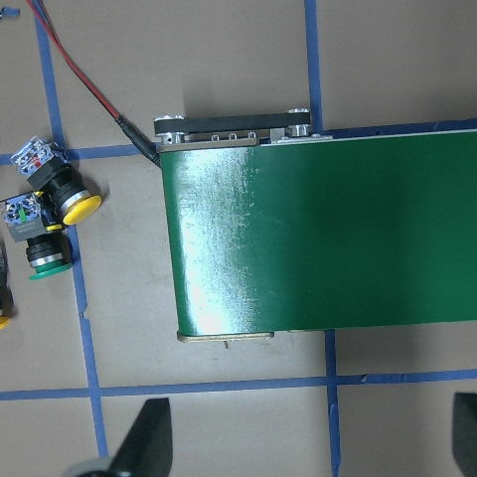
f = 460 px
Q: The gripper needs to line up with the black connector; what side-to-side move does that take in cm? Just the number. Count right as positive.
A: -13.7
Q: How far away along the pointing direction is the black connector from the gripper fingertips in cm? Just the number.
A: 27.3
